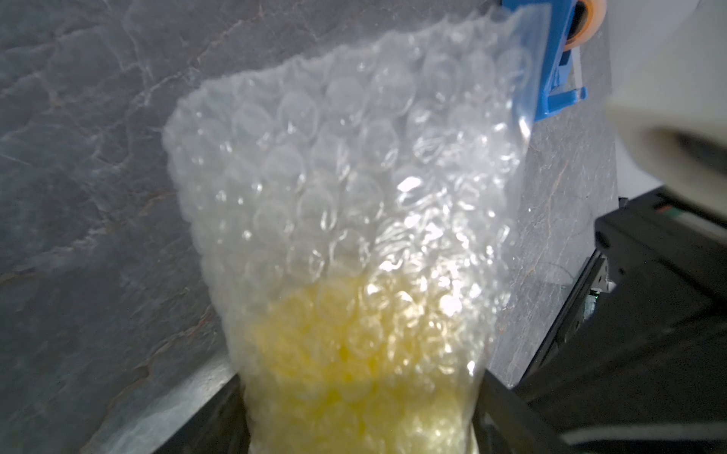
1. Estimate the camera's range to the surface at (161, 245). Answer in mm. Roughly is fine.
97
2. Estimate the camera's range to the blue tape dispenser at (558, 58). Answer in mm. Roughly is fine.
214
3. Estimate the camera's range to the surface at (566, 93). Answer in mm. Roughly is fine.
227
4. Estimate the camera's range to the surface at (170, 33). Answer in mm. Roughly is fine.
95
5. Estimate the camera's range to the surface at (173, 161). Answer in mm. Roughly is fine.
99
